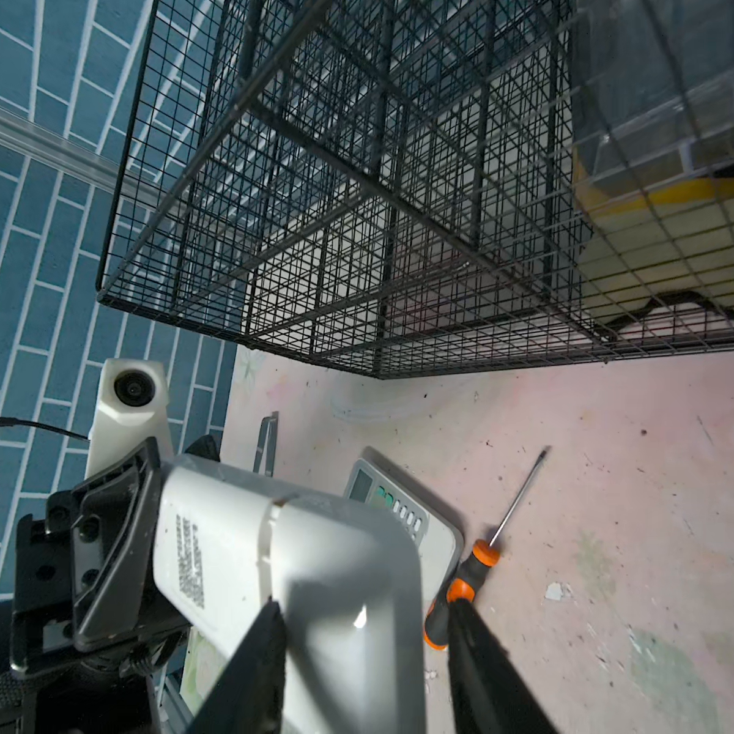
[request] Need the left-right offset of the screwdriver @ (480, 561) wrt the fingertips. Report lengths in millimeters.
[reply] right by 84 millimeters
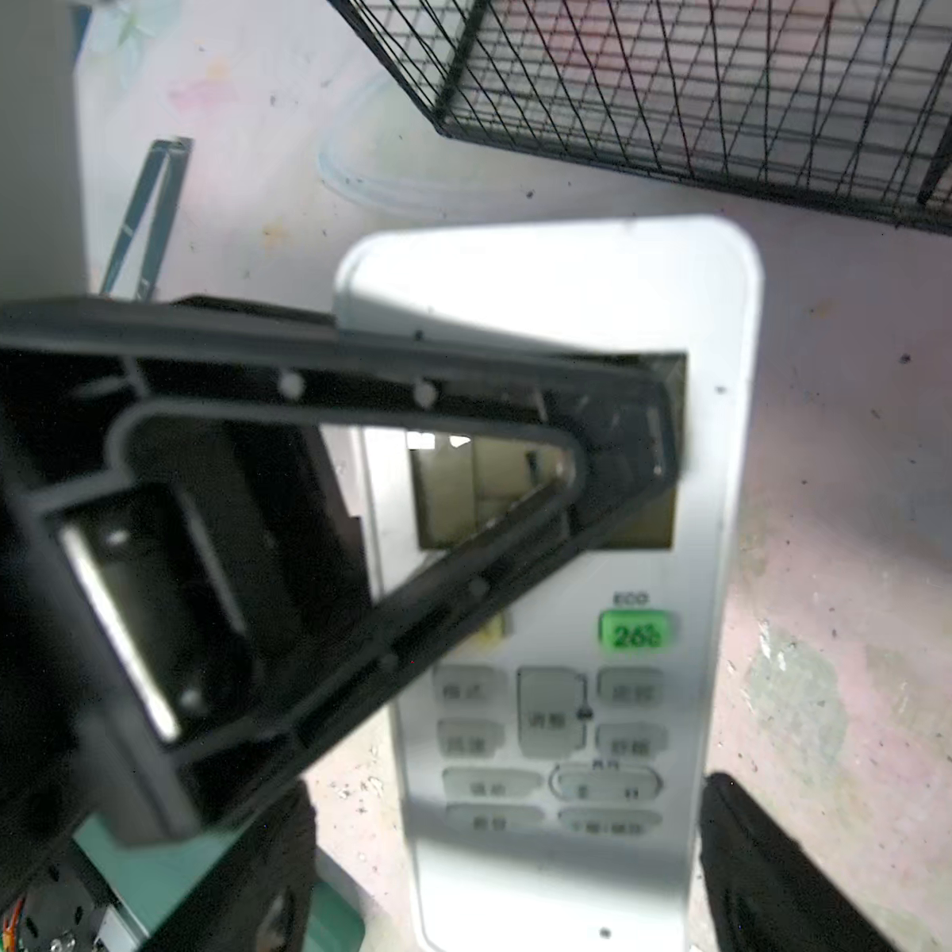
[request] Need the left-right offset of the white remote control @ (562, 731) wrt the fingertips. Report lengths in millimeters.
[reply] right by 11 millimeters
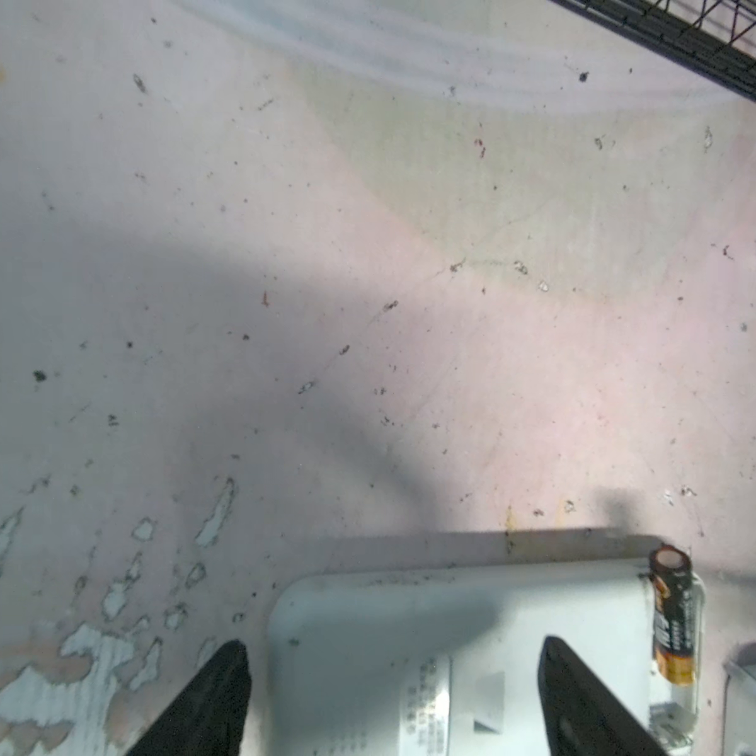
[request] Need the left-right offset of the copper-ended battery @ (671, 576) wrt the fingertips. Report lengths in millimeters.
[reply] right by 81 millimeters
